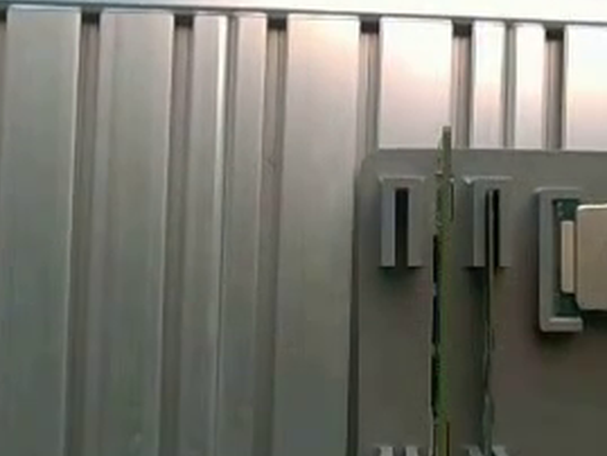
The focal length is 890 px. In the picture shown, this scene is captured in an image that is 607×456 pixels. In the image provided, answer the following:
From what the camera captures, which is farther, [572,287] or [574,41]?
[574,41]

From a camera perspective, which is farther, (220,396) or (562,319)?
(220,396)

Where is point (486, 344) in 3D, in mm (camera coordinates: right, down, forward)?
(75, 48, 360)

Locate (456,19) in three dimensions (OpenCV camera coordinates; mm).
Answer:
(66, -90, 380)

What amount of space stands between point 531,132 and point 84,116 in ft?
0.63

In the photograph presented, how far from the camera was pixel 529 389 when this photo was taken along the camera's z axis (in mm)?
361

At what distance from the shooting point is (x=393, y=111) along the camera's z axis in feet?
1.24

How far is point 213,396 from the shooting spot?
379mm

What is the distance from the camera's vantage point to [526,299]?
36.3 cm

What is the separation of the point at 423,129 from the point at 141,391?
16.2cm

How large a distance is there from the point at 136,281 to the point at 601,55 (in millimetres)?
221

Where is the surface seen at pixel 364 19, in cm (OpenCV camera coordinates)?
(2.7, -9.0, 38.3)

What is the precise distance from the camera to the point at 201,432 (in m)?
0.38

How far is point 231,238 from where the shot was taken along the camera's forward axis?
382mm

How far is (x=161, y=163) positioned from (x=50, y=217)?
5.2 centimetres

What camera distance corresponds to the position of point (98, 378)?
383 millimetres

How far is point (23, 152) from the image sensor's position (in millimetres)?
390

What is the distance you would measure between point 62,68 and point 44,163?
4.1 centimetres

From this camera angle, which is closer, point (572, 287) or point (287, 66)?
point (572, 287)

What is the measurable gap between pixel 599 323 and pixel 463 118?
0.10 metres

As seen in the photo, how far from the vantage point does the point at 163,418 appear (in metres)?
0.38
